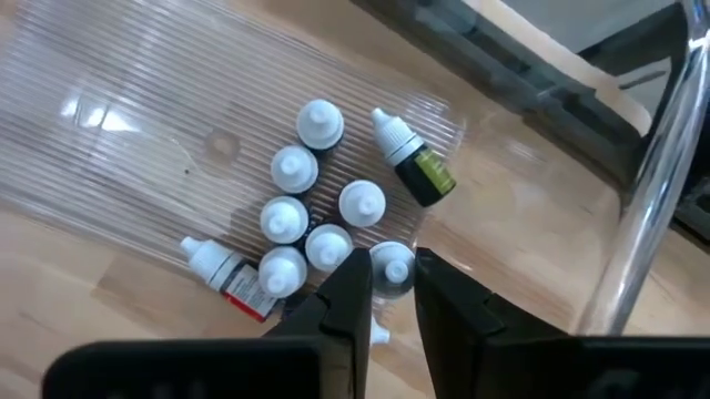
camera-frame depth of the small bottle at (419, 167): 0.146 metres
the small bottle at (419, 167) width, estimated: 0.016 metres
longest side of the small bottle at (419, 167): 0.046 metres
